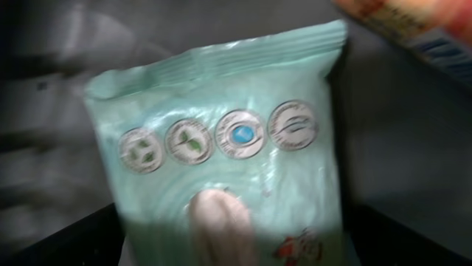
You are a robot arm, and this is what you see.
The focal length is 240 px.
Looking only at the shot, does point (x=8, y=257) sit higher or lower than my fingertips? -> lower
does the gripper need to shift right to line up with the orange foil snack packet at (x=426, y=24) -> yes
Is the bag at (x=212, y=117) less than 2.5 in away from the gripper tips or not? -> yes
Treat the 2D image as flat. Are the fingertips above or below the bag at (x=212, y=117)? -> below
